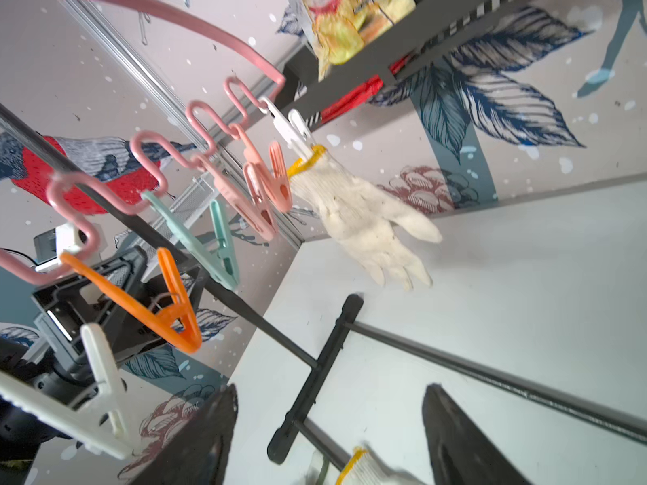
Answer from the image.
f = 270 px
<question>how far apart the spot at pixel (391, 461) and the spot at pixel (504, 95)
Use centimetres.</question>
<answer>approximately 55.8 cm</answer>
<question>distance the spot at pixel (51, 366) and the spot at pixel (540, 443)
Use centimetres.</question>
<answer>approximately 49.5 cm</answer>
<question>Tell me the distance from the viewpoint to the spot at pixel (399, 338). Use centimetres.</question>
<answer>approximately 48.6 cm</answer>
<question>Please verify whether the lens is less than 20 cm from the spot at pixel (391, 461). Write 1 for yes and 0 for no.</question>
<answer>0</answer>
